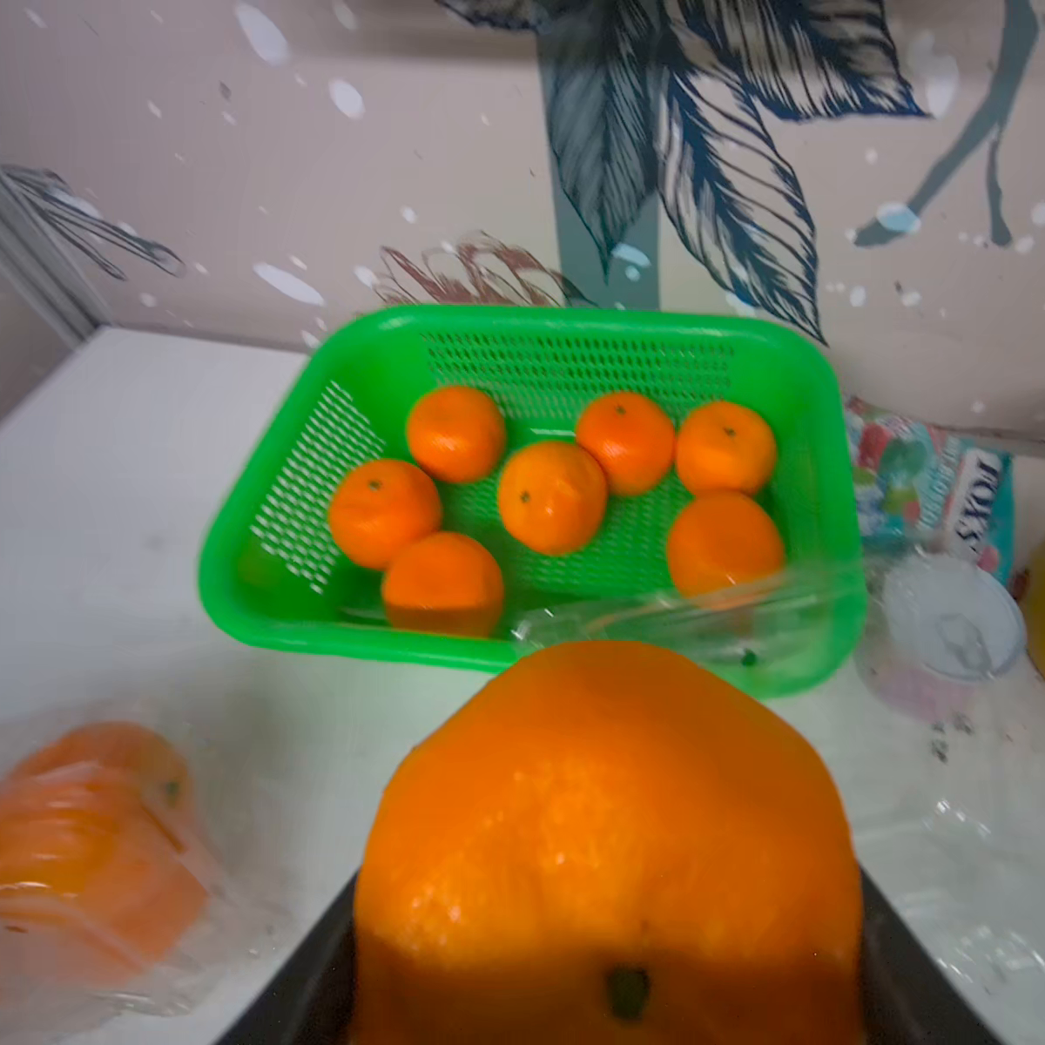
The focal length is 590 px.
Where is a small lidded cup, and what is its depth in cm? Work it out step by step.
Position in the image: (949, 625)
Endpoints: (904, 710), (976, 566)
Span in pixels = √((976 - 904)² + (710 - 566)²) = 161 px
Physical span ≈ 9.0 cm
Depth = focal length × physical span / span in pixels = 590 × 9.0 / 161 = 33.0 cm
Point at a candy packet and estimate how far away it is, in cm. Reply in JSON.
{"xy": [945, 490], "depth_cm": 41.9}
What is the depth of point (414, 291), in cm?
54.9
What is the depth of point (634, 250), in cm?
47.3
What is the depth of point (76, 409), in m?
0.56
